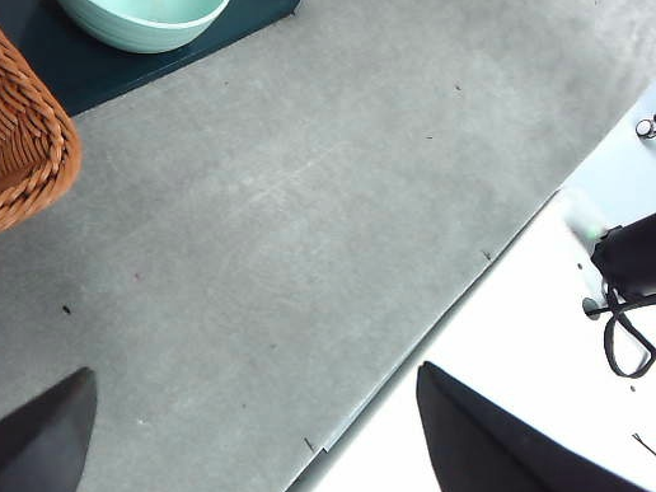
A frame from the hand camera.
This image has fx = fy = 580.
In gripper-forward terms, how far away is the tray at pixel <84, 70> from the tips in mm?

273 mm ahead.

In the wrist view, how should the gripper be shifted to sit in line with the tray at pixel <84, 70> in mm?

Just 110 mm left and 45 mm up.

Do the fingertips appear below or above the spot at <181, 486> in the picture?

The fingertips appear above the spot at <181, 486> in the picture.

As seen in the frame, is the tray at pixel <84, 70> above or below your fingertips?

The tray at pixel <84, 70> appears above the fingertips in the frame.

